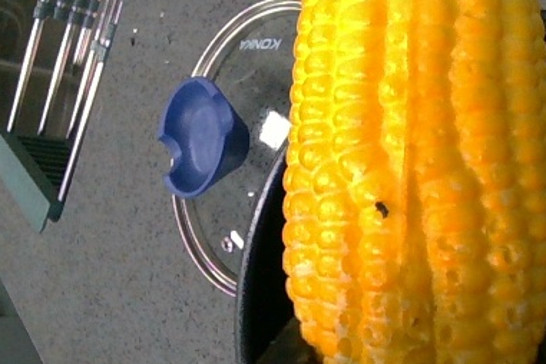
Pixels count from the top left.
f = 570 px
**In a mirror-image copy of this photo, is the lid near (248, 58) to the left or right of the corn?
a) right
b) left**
a) right

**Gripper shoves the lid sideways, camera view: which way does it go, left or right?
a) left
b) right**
a) left

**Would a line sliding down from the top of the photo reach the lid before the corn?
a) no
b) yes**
b) yes

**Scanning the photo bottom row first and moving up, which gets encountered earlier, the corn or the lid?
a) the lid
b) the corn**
b) the corn

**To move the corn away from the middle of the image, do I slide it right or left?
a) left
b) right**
b) right

